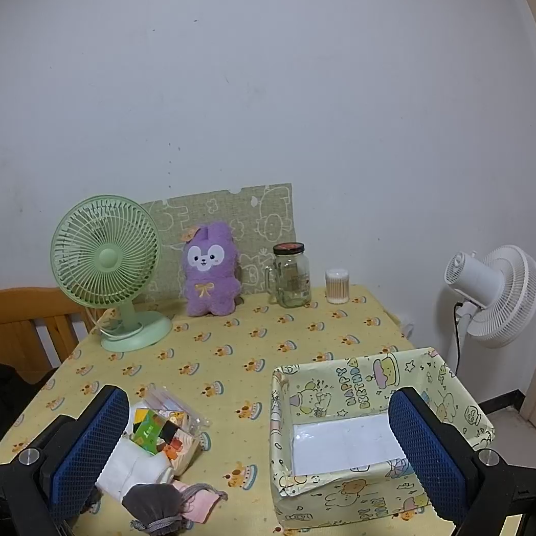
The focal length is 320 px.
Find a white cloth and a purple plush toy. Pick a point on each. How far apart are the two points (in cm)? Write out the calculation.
White cloth: at (131, 465), depth ≈ 29.7 cm
Purple plush toy: at (210, 255), depth ≈ 73.0 cm
Offset in the image plane ≈ 29.0 cm
Depth offset = 73.0 − 29.7 = 43.3 cm
Total distance = √(offset in the image plane² + depth offset²) = √(29.0² + 43.3²) = 52.1 cm
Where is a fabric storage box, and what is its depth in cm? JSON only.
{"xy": [352, 476], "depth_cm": 20.2}
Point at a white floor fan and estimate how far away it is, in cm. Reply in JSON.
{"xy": [500, 287], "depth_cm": 64.1}
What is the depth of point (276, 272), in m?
0.73
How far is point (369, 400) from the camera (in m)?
0.35
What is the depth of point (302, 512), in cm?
22.1
